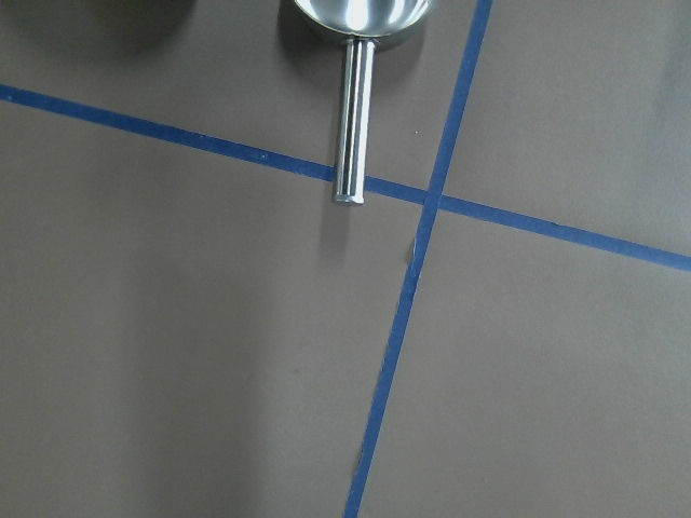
<question>How far off is the point at (463, 138) from whoever took this picture? Tell me briefly.</question>
<answer>The point at (463, 138) sits about 339 millimetres away.</answer>
<question>Please tell me the depth of the point at (177, 216) as seen from the camera. Tell me briefly.</question>
<answer>It's about 336 millimetres away.</answer>
<question>Estimate how far from the lens the point at (7, 257) is. Tell me briefly.</question>
<answer>334 millimetres.</answer>
<question>Could you estimate how far the point at (32, 219) is from the camera? Tell me briefly.</question>
<answer>Around 332 millimetres.</answer>
<question>how far away is the point at (28, 452) from the point at (177, 216)
Tell me briefly.</question>
<answer>196 millimetres or so.</answer>
